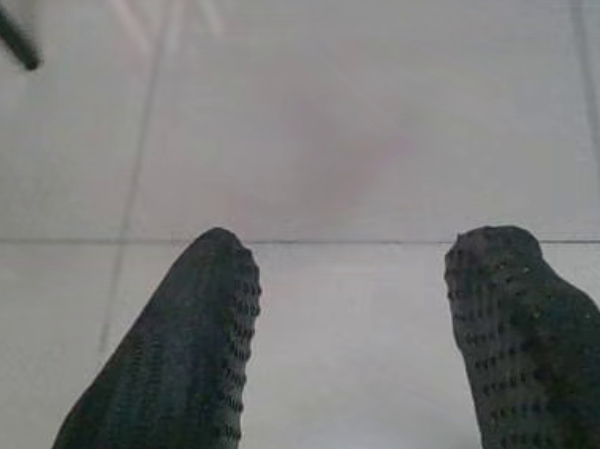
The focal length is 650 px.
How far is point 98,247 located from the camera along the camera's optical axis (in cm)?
78.0

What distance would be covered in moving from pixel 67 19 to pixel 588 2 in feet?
2.37

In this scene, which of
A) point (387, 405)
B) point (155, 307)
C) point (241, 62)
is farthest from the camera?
point (241, 62)

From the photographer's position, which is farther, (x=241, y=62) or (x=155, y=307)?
(x=241, y=62)

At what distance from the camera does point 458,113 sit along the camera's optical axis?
0.79 m

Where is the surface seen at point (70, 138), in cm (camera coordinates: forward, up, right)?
(85.0, 11.4, -30.5)

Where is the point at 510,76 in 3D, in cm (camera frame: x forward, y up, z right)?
(79.5, 18.4, 26.1)

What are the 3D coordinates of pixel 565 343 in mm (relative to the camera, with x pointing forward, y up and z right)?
(67, -12, 28)

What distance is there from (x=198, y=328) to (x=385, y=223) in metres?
0.68

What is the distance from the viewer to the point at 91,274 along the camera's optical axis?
76.6 centimetres

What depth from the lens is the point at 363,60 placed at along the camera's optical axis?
83.2 cm

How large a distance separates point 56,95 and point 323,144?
383 mm

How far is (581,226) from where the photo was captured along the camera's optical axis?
27.41 inches

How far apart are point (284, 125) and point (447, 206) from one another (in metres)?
0.23

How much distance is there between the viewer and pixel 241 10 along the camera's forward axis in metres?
0.89

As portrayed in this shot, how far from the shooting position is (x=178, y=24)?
2.939 ft

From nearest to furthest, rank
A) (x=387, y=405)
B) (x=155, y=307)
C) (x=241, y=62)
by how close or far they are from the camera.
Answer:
(x=155, y=307)
(x=387, y=405)
(x=241, y=62)

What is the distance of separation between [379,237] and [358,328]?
111 mm

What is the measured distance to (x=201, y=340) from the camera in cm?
7.0

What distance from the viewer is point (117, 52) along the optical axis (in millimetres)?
894

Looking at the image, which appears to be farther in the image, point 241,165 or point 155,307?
point 241,165

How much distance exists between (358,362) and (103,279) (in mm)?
317

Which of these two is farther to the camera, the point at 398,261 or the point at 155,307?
the point at 398,261
